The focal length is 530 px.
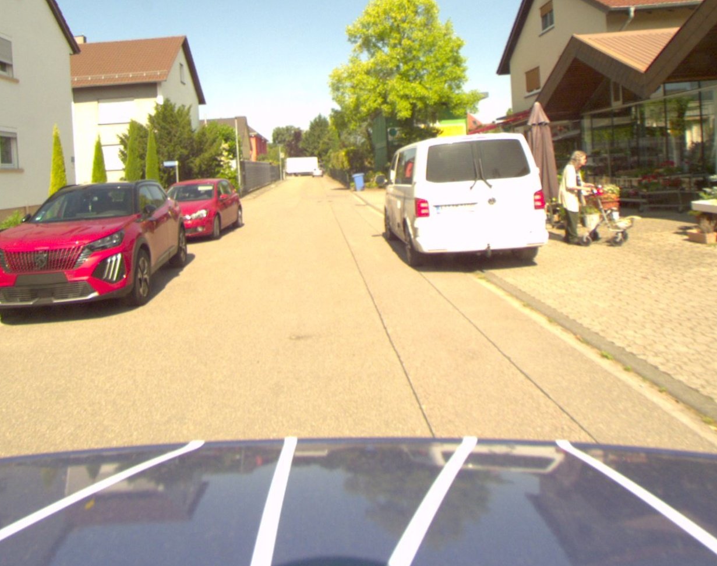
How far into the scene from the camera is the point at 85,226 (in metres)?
6.50

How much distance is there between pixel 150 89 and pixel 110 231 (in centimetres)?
2596

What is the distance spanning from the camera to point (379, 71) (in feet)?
109

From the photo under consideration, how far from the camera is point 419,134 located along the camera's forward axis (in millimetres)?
32503

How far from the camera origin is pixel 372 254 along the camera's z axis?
10.7 meters

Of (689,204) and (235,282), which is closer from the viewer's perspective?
(235,282)

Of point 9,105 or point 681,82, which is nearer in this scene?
point 681,82

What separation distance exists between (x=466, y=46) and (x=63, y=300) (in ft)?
95.4

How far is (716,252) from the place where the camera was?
8.63 metres

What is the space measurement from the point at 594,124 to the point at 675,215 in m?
4.62

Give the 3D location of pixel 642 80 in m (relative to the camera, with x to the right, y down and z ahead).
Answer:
(5.93, -4.32, 11.46)

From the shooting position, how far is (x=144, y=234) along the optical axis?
6.69m

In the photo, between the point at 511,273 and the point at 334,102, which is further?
the point at 334,102

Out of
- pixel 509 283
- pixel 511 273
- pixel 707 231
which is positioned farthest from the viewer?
pixel 707 231

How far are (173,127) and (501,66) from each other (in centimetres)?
1807

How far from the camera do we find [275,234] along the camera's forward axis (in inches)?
547

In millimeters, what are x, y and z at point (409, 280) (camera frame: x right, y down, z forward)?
(695, -79, 8251)

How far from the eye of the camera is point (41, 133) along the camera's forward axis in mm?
15278

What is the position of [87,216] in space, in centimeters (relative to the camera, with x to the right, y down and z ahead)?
(-372, -87, 681)

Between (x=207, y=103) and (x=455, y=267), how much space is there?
1365 inches

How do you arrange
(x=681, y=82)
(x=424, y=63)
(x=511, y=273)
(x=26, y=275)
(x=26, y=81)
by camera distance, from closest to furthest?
(x=26, y=275) → (x=511, y=273) → (x=681, y=82) → (x=26, y=81) → (x=424, y=63)

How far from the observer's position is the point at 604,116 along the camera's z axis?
1616 centimetres

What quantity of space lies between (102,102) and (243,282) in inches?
1033
